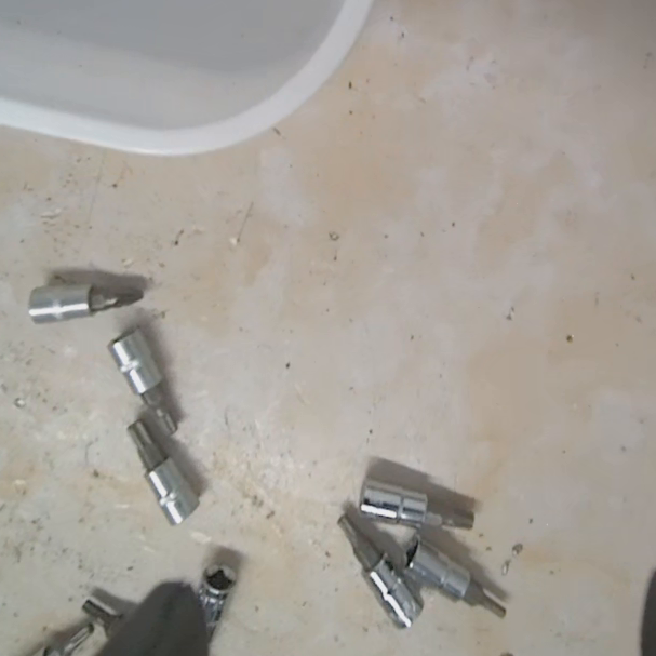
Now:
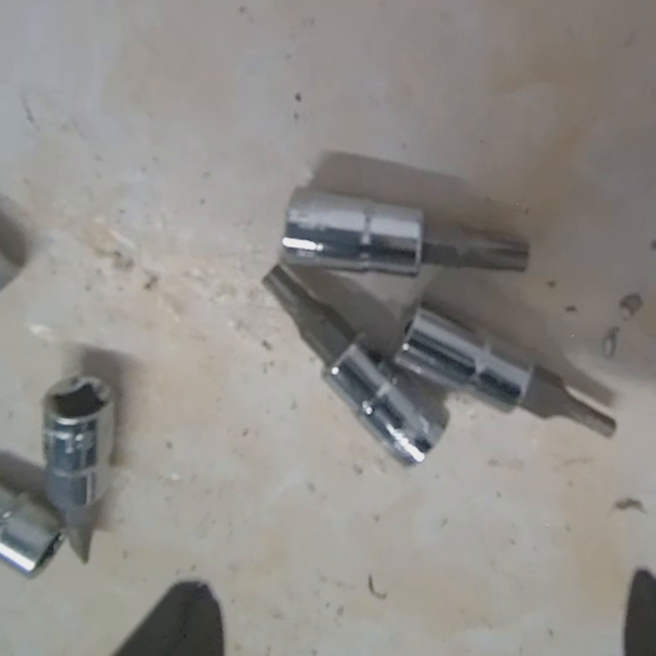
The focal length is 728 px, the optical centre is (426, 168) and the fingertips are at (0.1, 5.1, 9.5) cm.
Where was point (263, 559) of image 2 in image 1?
out of view
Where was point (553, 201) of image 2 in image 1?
[486, 495]
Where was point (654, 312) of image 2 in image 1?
[528, 553]
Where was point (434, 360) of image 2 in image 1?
[422, 571]
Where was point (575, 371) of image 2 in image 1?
[489, 581]
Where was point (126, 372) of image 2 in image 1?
[242, 564]
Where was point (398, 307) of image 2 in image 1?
[401, 541]
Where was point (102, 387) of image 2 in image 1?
[230, 572]
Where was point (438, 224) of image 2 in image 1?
[433, 502]
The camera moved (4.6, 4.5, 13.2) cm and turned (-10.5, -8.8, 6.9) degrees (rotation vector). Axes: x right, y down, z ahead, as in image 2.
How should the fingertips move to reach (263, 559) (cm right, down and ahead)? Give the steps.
In image 1: out of view, so can't triangulate
Estimated depth: about 14.3 cm
Right of the camera: about -3.2 cm
Down from the camera: about 7.2 cm
Offset = (right, down, depth) - fingertips = (-3.2, 7.2, 14.3) - (0.1, 5.1, 9.5) = (-3.3, 2.1, 4.8) cm
Would closing now pinch that exact spot? no
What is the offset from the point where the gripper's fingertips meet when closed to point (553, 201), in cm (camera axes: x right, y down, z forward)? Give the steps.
In image 1: (486, 495)
Lens distortion: small, but non-square pixels can throw off triangulation
Estimated depth: about 11.2 cm
Right of the camera = (x - centre x) * depth / focal length = (553 - 426) * 11.2 / 728 = 2.0 cm
Down from the camera = (y - centre y) * depth / focal length = (201 - 168) * 11.2 / 728 = 0.5 cm
Offset = (right, down, depth) - fingertips = (2.0, 0.5, 11.2) - (0.1, 5.1, 9.5) = (1.9, -4.6, 1.7) cm
Would closing now pinch that exact spot? no
